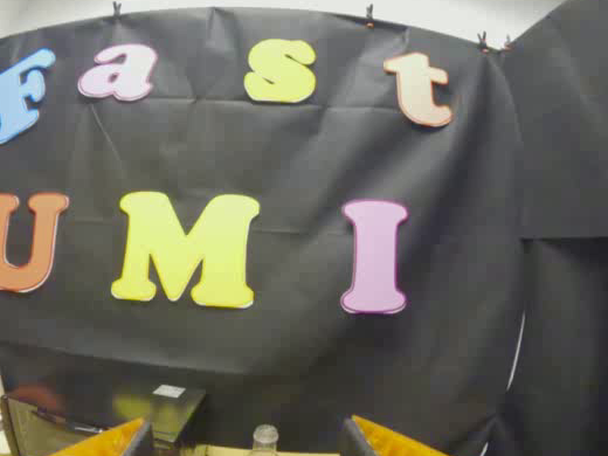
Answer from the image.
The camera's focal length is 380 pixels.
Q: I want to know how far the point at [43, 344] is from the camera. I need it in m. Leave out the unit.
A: 0.788
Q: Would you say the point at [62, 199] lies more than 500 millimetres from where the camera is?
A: yep
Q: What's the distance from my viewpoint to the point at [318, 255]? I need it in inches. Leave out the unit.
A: 35.5
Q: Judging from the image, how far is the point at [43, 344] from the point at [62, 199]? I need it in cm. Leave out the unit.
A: 46.2
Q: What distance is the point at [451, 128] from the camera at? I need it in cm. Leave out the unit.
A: 98.4
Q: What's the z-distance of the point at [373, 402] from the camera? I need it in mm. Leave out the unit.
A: 851
